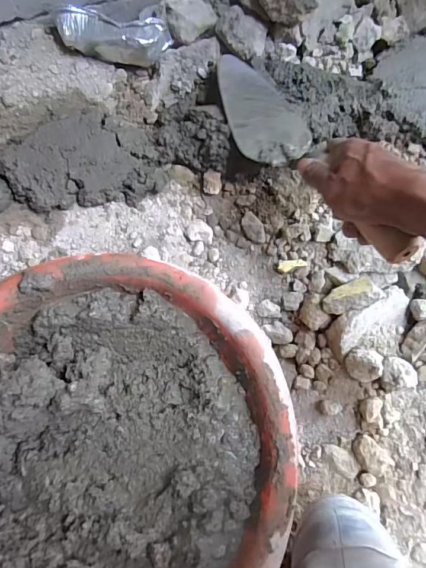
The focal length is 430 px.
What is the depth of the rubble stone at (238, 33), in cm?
56.4
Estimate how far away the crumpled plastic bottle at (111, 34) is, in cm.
54.0
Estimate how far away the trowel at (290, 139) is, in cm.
45.9
